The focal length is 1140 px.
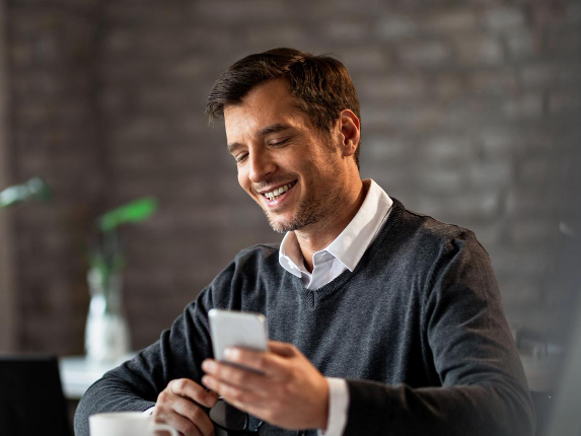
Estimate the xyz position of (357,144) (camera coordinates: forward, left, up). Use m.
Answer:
(2.17, -0.13, 0.14)

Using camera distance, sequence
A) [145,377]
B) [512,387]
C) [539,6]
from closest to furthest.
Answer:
[512,387] < [145,377] < [539,6]

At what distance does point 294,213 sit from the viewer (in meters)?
2.02

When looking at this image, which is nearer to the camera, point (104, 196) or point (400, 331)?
point (400, 331)

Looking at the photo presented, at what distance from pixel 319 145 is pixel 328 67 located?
155mm

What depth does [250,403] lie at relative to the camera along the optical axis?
138 centimetres

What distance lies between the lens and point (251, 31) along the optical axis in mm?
4544

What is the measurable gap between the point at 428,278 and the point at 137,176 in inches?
117

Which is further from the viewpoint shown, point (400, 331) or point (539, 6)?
point (539, 6)

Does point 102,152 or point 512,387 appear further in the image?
point 102,152

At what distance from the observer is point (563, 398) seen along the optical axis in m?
1.01

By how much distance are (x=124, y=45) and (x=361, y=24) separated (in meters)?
0.97

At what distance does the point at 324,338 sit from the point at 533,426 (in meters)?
0.43

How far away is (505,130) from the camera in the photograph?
4195mm

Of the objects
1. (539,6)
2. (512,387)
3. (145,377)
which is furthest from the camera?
(539,6)

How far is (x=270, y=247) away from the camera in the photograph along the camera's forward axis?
2165mm

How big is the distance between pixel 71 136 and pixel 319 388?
330 cm

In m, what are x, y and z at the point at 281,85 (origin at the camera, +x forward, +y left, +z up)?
(2.03, 0.02, 0.23)

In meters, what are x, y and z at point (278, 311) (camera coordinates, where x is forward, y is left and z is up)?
(2.04, 0.02, -0.17)

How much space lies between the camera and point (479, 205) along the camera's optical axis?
422 centimetres

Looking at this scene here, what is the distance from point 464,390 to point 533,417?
174 mm

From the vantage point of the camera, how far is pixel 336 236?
2058mm

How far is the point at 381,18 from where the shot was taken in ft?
14.4
